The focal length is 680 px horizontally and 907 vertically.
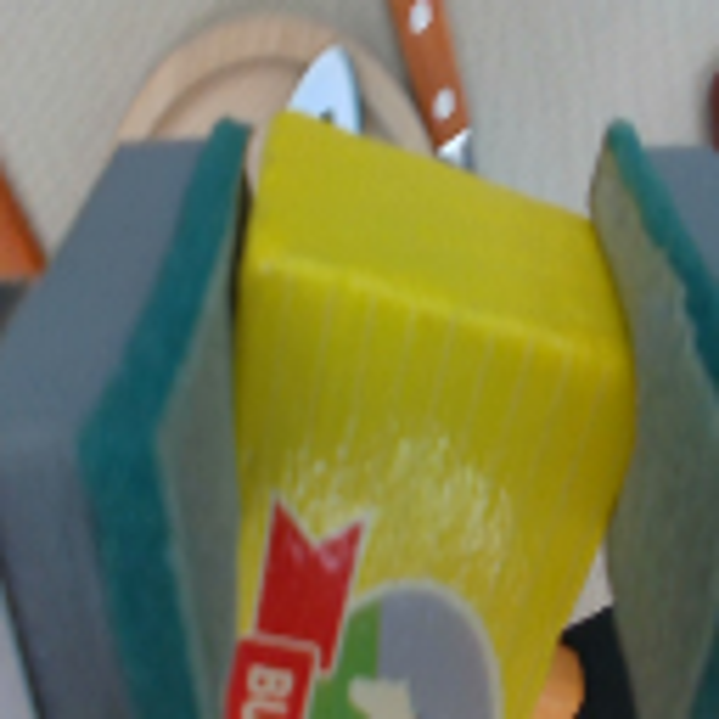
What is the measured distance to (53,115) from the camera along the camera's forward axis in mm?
245

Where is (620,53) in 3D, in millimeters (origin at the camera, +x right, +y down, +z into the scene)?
(82, -74, 218)

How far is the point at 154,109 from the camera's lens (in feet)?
0.761

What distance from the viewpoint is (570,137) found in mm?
225

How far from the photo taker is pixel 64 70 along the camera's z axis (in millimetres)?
240

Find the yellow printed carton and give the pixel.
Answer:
[424, 396]

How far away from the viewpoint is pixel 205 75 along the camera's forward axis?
0.227m

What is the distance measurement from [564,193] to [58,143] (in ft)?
0.584

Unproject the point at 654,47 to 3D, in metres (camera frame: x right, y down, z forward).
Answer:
(0.093, -0.075, 0.216)

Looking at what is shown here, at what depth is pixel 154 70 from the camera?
0.237 metres

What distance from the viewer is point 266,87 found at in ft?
0.758

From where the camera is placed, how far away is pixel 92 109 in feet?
0.797

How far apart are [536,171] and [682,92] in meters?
0.048

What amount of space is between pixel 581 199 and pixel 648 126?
26mm
